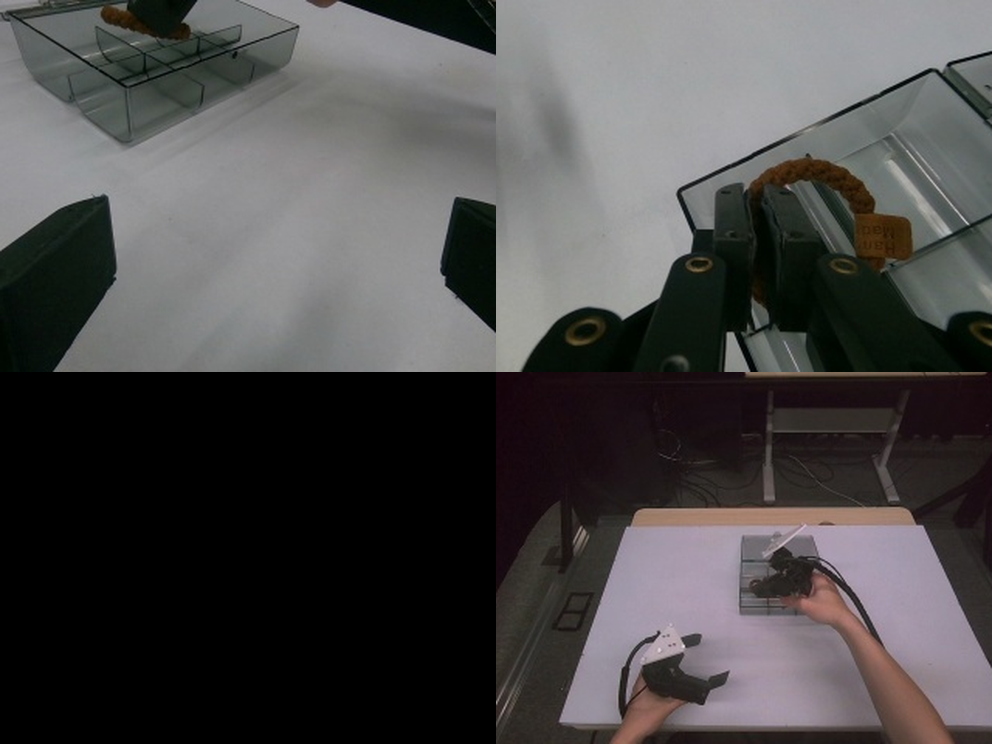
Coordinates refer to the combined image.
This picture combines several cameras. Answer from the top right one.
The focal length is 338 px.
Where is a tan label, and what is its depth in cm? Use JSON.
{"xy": [884, 236], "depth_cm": 8.5}
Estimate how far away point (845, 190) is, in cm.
9.2
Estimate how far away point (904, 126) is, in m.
0.178
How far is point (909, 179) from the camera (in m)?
0.171
